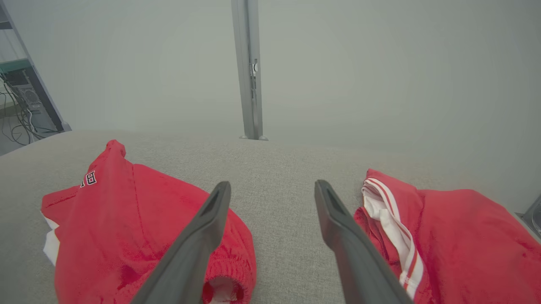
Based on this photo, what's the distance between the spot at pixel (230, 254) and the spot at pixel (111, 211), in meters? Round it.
0.12 m
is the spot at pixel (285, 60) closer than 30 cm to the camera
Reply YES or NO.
NO
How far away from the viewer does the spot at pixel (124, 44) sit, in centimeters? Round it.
71 cm
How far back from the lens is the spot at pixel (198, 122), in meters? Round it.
0.81 m
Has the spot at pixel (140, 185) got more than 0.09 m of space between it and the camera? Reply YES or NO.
YES
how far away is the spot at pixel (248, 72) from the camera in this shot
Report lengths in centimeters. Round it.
67 cm
